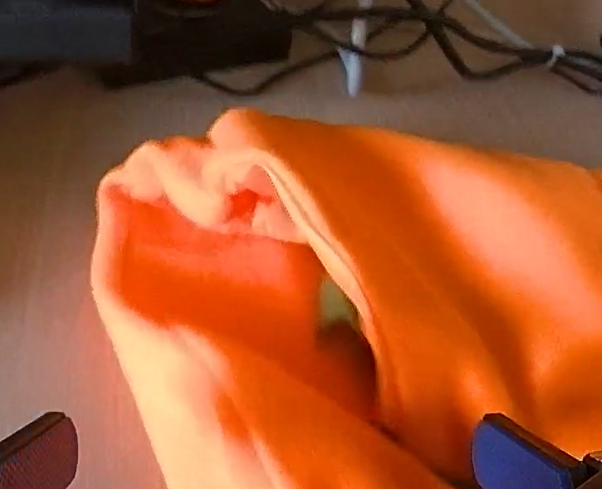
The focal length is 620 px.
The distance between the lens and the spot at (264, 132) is 193 millimeters.
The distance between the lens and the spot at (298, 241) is 190 millimeters.
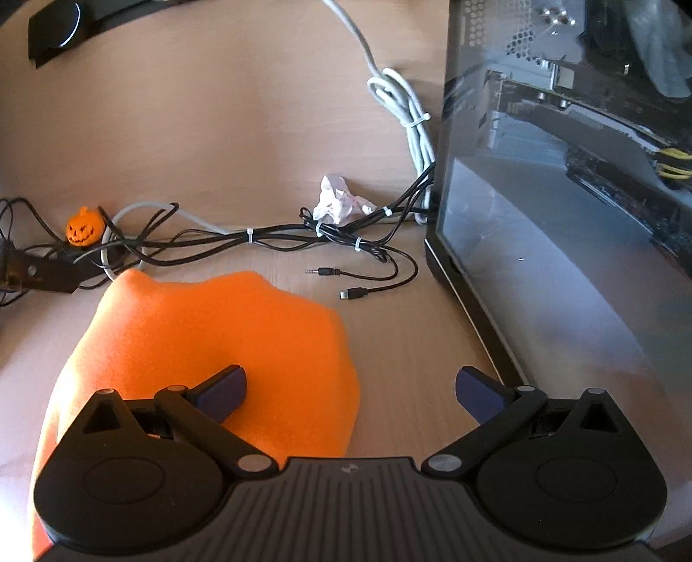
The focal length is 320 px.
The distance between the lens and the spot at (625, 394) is 104 millimeters.
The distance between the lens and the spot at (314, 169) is 344 millimeters.
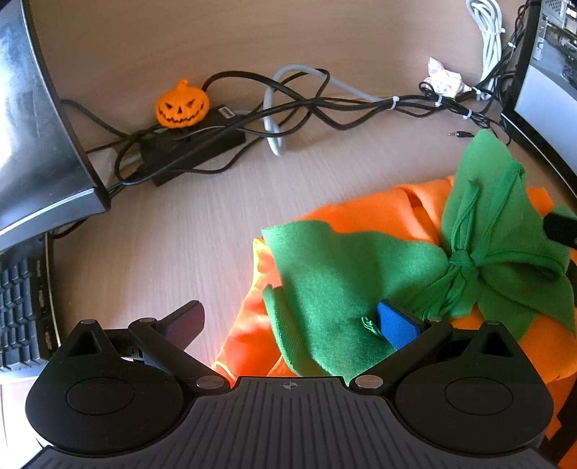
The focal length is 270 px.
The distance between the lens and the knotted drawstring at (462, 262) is 135 millimeters.
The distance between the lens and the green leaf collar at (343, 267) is 141 millimeters.
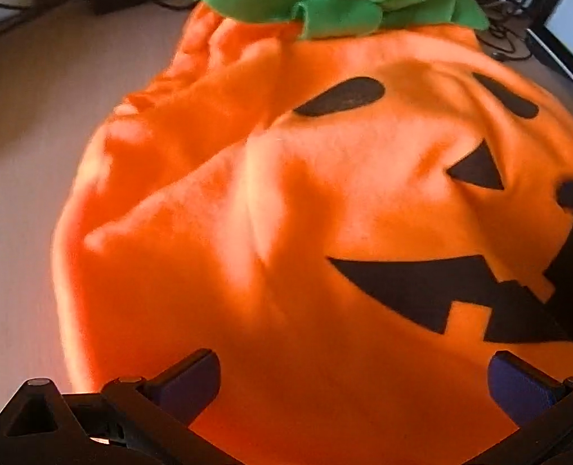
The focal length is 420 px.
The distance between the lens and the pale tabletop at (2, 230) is 180 millimeters.
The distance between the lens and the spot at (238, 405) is 131 millimeters.
